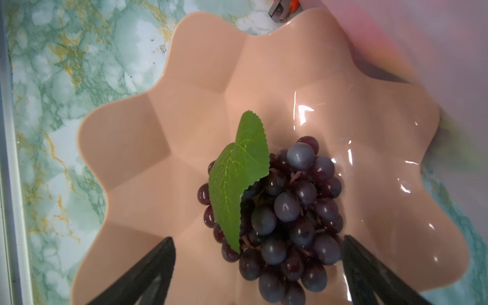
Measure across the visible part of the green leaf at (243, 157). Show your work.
True span ≈ 6.6 cm
Edges: (219, 224), (258, 117)
Apparent span = √((258 - 219)² + (224 - 117)²) = 114 px
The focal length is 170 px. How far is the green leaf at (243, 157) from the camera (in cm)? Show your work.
Distance = focal length · true span / apparent span = 170 · 6.6 / 114 = 9.8 cm
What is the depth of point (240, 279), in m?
0.143
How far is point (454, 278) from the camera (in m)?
0.105
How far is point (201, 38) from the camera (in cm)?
12.2
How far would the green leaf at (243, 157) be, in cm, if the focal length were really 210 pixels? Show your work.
Distance = focal length · true span / apparent span = 210 · 6.6 / 114 = 12.2 cm
